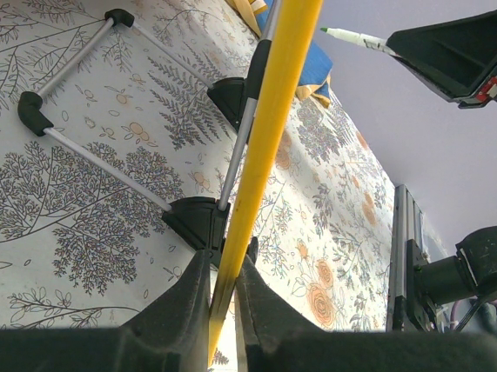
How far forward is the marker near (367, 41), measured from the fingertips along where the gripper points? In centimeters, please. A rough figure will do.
About 25 cm, forward only.
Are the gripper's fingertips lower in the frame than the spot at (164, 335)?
No.
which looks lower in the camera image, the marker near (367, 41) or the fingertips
In the camera image, the fingertips appear lower than the marker near (367, 41).
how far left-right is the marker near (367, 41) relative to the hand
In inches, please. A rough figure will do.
Roughly 5 in right.
